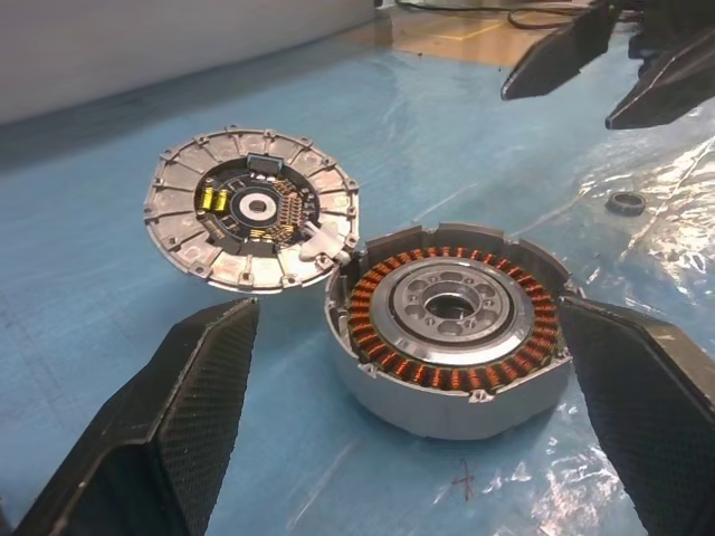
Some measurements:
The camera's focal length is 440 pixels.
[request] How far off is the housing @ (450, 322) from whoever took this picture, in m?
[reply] 0.154
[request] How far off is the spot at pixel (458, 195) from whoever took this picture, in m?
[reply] 0.282
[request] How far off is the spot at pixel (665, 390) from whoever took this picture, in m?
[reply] 0.065
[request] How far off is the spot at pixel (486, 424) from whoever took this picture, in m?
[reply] 0.134
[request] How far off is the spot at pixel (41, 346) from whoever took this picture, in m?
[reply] 0.205
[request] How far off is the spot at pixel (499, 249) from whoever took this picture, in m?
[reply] 0.185
